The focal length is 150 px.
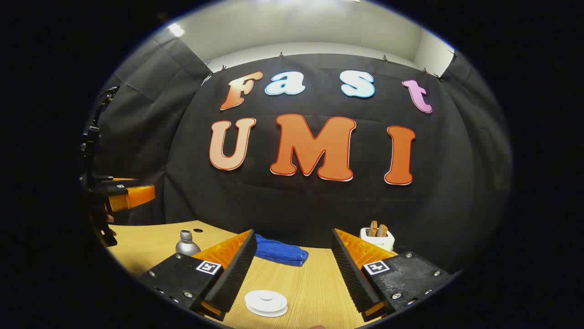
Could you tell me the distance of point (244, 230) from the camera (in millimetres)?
669

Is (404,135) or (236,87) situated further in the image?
(236,87)

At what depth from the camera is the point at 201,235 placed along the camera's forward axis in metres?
0.541

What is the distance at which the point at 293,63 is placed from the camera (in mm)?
741

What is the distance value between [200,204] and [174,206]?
8.61 inches

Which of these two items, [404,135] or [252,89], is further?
[252,89]

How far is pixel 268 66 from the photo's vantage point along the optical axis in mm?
768

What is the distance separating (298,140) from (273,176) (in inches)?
8.33

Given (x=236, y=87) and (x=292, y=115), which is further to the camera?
(x=236, y=87)

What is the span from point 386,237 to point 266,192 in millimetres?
547

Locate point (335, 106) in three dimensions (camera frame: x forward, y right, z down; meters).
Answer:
(0.626, 0.206, -0.338)

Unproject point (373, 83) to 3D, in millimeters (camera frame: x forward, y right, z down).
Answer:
(606, 464, -555)

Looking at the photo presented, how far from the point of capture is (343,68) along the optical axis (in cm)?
66.6

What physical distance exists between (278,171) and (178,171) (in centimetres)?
70.3

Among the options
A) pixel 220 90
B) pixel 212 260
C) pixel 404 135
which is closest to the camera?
pixel 212 260

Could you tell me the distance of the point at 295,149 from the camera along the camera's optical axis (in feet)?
2.107

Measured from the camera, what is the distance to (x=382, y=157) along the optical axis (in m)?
0.550

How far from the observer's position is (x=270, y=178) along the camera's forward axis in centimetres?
65.9

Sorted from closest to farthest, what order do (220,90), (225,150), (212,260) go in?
(212,260) < (225,150) < (220,90)

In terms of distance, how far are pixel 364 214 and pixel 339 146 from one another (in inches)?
14.46

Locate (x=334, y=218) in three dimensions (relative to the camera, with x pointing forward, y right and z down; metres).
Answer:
(0.601, 0.185, 0.254)

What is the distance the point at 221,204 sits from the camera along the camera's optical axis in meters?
0.696

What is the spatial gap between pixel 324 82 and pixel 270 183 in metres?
0.680
